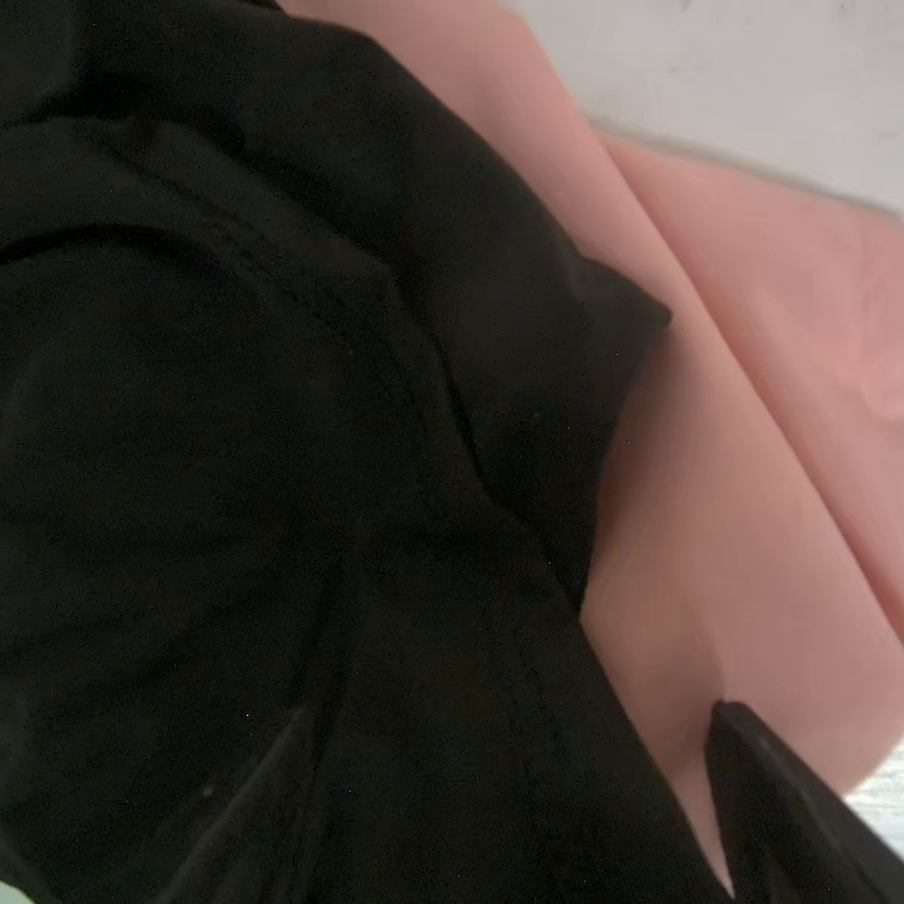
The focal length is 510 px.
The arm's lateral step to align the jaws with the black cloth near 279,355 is 0.045 m to the left.
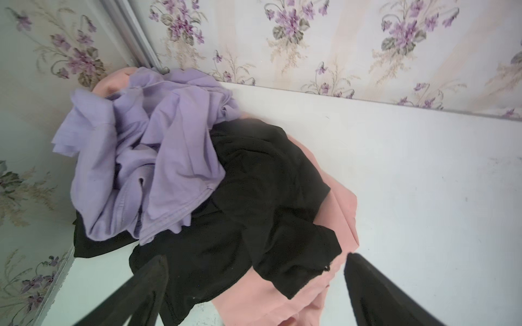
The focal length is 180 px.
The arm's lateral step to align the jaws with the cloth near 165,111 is 0.136 m to the left.
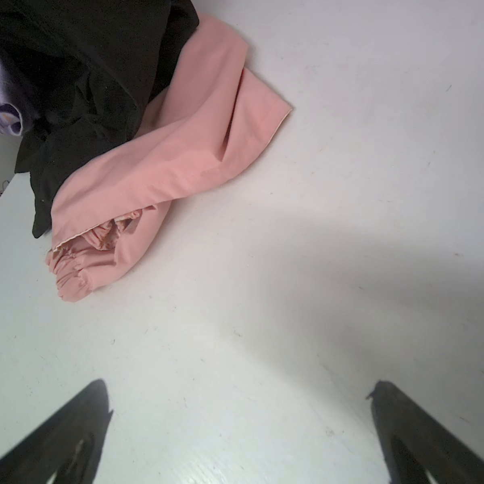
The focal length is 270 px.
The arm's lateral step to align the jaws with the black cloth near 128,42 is 0.091 m to the left.
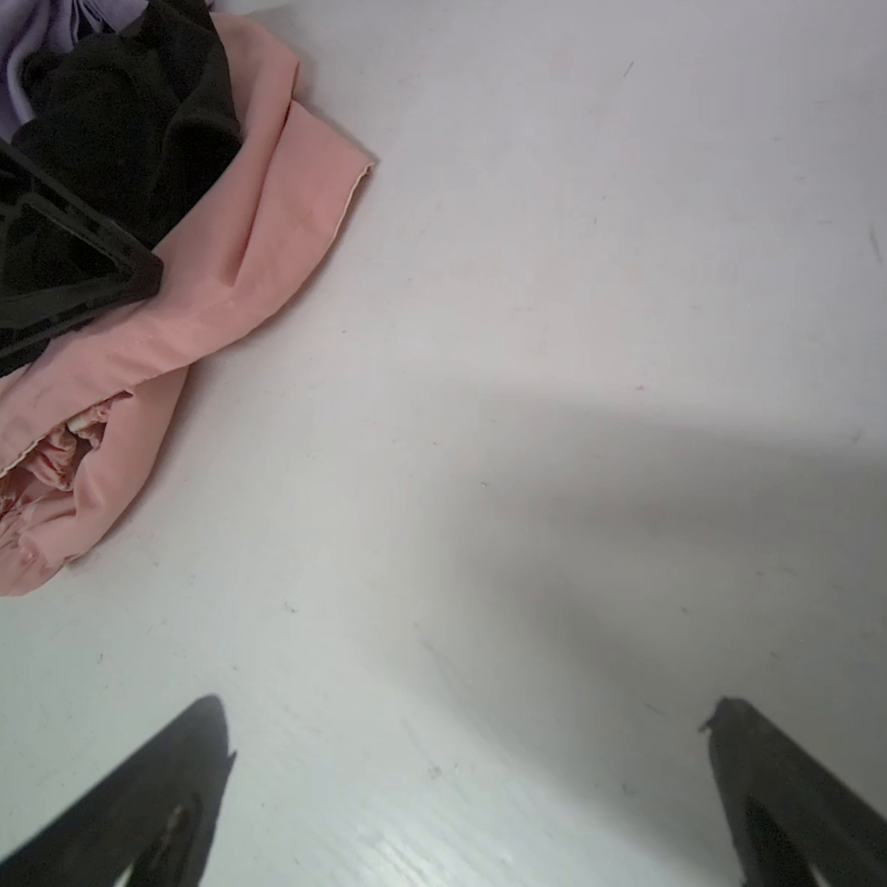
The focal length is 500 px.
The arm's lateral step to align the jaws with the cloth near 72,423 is 0.175 m to the left.
